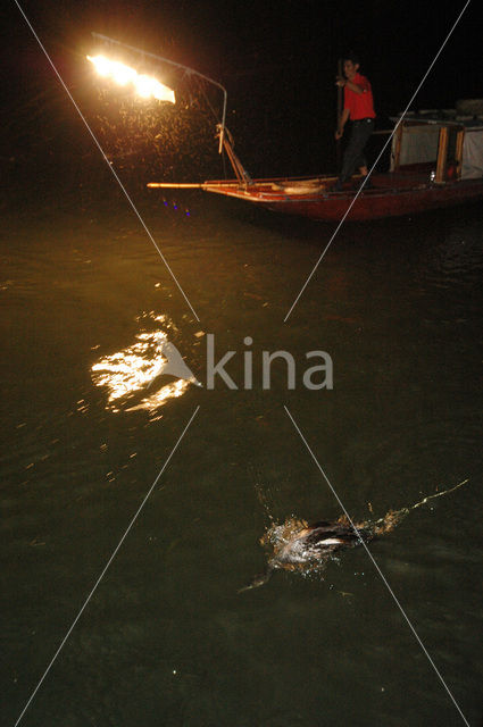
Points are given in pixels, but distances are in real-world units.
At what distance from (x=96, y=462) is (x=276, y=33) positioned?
74.3 ft

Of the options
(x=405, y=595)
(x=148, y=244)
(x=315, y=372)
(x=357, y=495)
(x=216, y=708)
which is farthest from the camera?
(x=148, y=244)

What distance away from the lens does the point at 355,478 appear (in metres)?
4.39

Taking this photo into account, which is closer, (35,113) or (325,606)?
(325,606)

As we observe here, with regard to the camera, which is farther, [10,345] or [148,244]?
[148,244]

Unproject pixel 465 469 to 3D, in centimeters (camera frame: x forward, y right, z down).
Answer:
(445, 196, 93)

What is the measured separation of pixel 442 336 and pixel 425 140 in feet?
33.3

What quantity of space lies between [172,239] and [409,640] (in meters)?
9.90

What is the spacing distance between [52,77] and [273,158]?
1159cm

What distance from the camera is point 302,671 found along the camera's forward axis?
2.95 meters

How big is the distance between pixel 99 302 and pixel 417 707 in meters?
6.81

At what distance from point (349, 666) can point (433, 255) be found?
29.4 ft

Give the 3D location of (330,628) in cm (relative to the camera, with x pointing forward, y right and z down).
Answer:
(316, 55, 165)

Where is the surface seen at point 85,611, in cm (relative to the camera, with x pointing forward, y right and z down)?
(331, -102, 162)

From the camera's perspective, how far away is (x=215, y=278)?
357 inches

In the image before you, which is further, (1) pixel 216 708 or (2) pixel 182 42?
(2) pixel 182 42

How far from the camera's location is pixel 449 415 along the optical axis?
5.20 meters

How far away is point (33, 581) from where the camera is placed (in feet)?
11.5

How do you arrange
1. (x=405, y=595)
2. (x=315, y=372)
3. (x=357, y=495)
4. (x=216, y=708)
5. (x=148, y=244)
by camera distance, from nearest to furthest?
(x=216, y=708)
(x=405, y=595)
(x=357, y=495)
(x=315, y=372)
(x=148, y=244)

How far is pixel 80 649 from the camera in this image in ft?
10.2

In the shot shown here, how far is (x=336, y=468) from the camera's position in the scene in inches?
178

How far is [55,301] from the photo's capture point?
26.5 feet

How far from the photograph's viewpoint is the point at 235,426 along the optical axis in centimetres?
514
